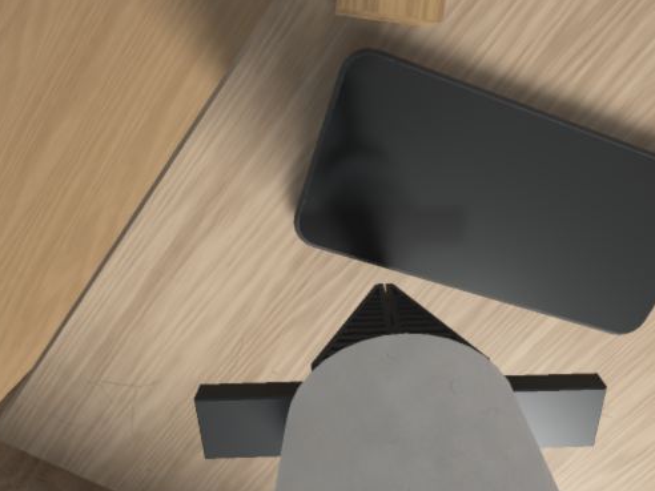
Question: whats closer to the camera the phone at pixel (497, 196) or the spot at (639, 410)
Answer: phone at pixel (497, 196)

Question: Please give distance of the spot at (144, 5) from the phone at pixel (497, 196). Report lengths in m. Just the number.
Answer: 1.022

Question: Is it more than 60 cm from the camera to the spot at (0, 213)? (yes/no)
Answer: yes

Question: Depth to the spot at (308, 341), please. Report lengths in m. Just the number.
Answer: 0.198

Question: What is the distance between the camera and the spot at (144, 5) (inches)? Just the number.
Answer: 37.8

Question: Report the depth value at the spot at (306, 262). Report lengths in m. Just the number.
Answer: 0.184

